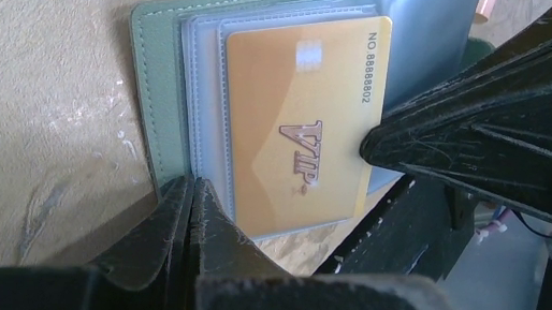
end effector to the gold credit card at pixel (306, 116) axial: 0.6 in
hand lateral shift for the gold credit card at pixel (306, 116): 1.5 in to the right
